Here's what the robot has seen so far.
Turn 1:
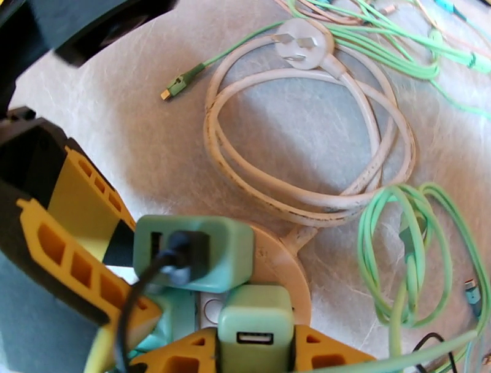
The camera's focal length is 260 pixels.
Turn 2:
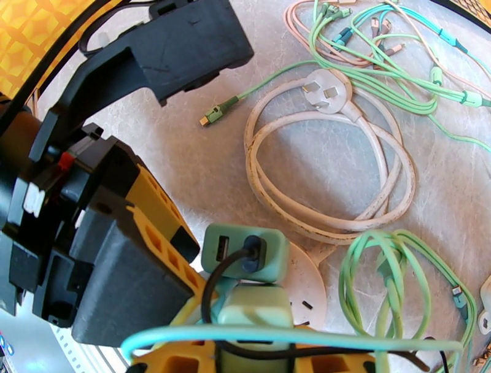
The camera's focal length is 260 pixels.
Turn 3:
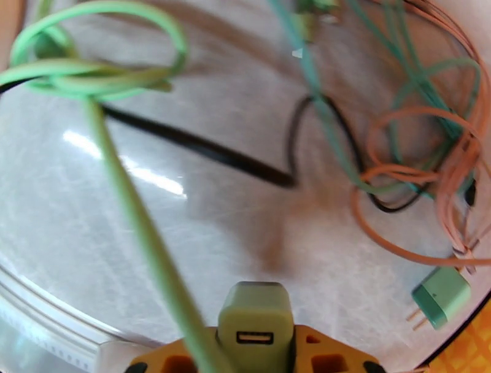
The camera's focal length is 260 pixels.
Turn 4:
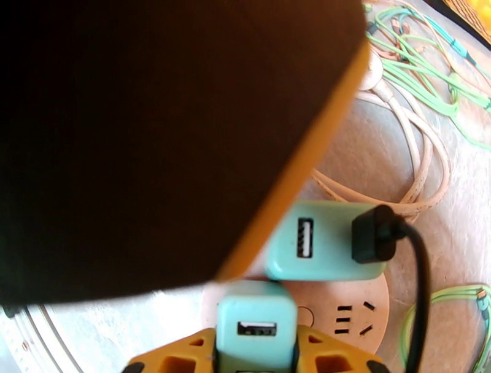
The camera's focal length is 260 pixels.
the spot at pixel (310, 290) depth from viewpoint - 4.4in.
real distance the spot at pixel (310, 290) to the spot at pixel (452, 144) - 6.8in.
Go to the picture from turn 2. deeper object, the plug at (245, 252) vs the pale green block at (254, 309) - The plug.
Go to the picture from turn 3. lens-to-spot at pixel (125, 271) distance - 5.5in.
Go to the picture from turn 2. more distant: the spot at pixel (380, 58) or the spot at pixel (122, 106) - The spot at pixel (122, 106).
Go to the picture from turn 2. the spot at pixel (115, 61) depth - 2.8in.
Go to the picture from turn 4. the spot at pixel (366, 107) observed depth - 6.6in.
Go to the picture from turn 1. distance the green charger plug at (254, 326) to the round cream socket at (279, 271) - 1.9in.
